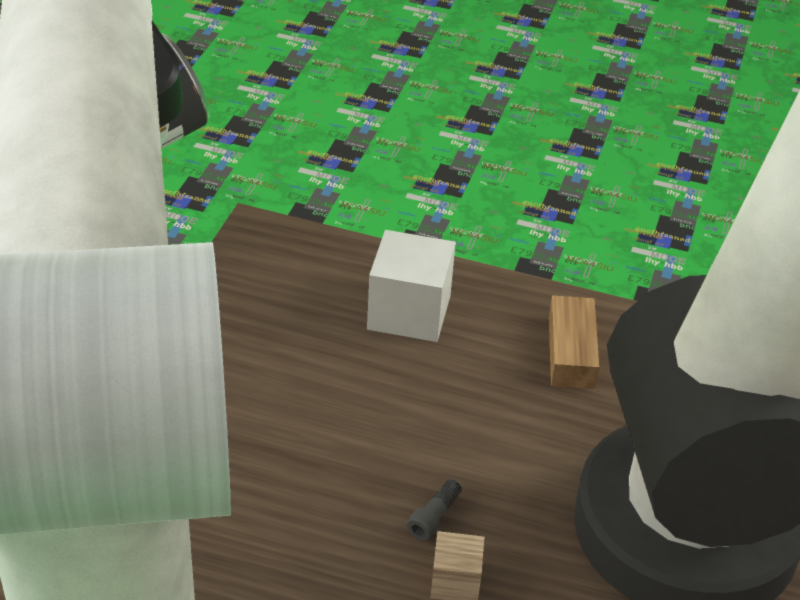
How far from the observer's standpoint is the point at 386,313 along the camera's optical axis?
1044 millimetres

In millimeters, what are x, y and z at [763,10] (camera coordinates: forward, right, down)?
(3150, 781, -622)

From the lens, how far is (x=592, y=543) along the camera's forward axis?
0.90 meters

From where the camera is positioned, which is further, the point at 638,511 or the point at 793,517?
the point at 638,511

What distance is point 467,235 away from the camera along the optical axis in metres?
2.53

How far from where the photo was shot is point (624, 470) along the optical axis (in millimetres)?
922

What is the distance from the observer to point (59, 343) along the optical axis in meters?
0.45

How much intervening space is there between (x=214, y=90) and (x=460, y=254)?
0.65m

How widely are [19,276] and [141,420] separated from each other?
62mm

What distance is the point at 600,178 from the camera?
267.3 cm

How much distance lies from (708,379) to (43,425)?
0.45 meters

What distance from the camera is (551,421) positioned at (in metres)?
1.00

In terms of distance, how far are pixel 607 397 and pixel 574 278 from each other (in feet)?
4.77

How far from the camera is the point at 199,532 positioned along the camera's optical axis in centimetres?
91.3

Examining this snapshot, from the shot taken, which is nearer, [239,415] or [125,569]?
[125,569]

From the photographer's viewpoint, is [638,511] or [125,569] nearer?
[125,569]

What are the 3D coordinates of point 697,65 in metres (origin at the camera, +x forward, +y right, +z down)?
(2.974, 0.604, -0.476)

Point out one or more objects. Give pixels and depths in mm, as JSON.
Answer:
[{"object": "cube", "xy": [410, 285], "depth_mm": 1022}]
